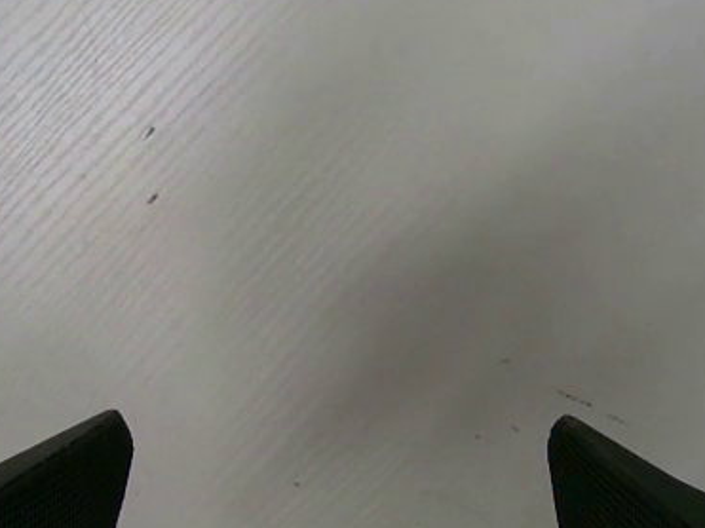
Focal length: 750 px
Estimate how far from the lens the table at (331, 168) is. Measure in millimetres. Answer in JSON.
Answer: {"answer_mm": 263}
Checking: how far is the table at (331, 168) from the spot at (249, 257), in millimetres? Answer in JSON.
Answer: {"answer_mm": 42}
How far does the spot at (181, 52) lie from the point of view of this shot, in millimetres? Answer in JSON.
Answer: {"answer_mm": 255}
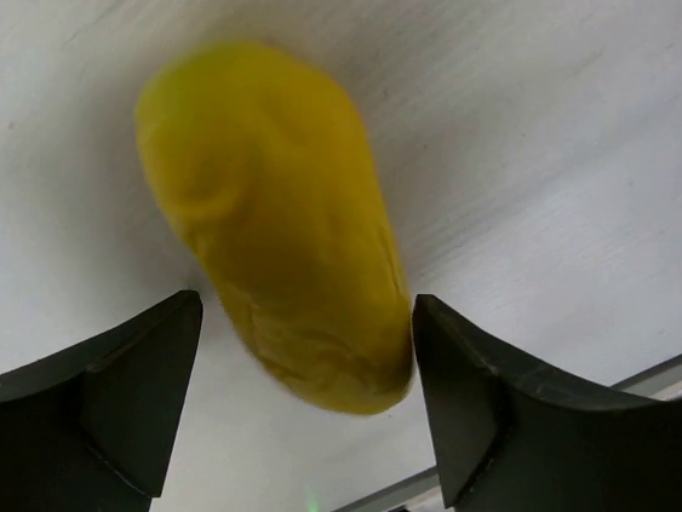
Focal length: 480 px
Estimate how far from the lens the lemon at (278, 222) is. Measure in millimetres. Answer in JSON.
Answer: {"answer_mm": 99}
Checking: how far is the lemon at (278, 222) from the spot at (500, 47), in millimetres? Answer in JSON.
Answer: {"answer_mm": 68}
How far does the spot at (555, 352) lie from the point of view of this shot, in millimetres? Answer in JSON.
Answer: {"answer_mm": 224}
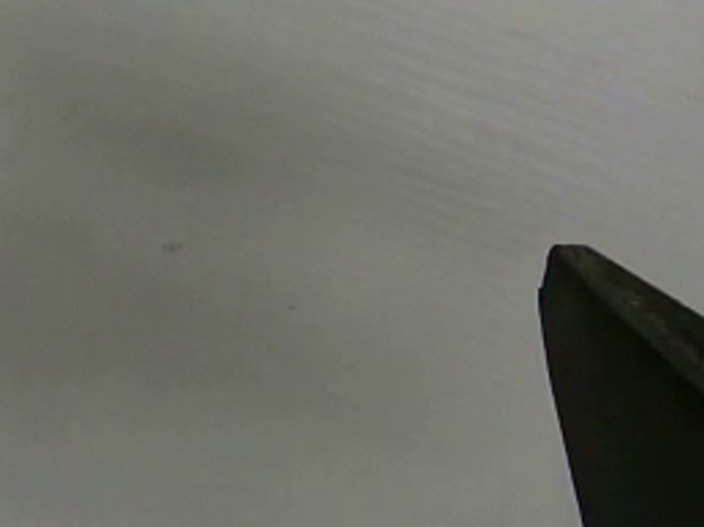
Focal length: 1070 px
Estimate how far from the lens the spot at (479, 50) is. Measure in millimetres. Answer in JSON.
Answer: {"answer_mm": 278}
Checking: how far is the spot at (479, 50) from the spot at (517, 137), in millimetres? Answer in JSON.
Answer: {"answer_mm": 26}
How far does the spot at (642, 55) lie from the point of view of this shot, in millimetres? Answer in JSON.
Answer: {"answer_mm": 280}
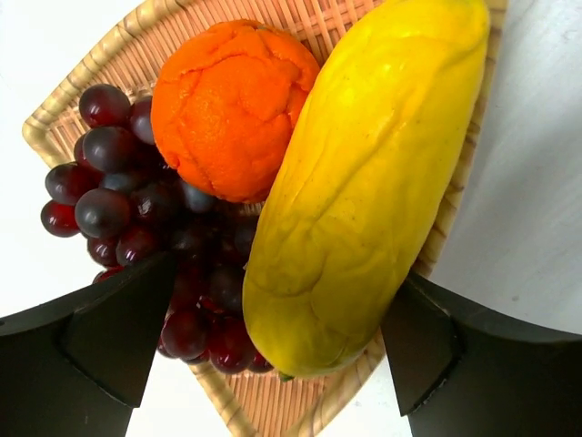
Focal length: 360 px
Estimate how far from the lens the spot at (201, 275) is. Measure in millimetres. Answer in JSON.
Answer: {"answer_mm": 152}
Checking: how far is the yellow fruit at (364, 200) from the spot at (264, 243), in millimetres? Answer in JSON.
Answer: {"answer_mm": 34}
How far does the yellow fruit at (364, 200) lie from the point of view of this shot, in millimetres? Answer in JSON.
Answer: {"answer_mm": 95}
